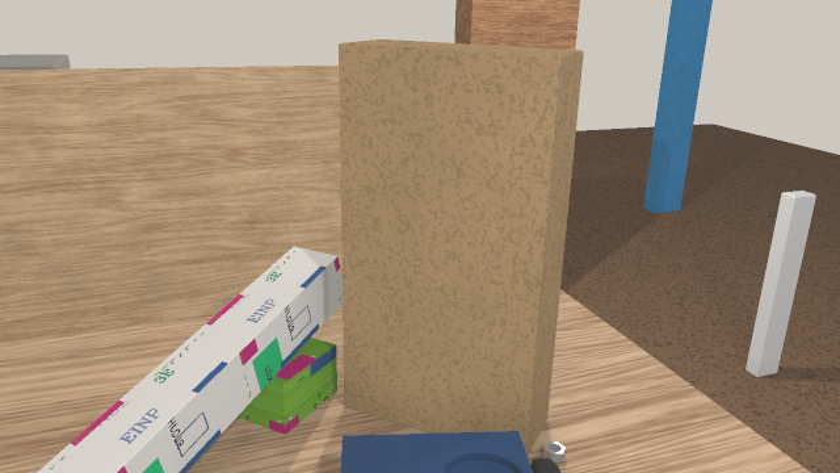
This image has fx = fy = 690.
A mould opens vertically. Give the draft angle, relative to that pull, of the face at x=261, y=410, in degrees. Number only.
0
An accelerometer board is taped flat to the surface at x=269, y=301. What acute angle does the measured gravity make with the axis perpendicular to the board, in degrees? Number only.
14
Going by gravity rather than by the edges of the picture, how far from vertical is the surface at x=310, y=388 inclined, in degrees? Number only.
0
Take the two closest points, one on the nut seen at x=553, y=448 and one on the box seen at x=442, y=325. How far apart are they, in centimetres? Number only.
0.9
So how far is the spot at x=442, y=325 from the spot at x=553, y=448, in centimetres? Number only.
11.2
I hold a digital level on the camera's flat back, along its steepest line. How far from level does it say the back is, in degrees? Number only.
71
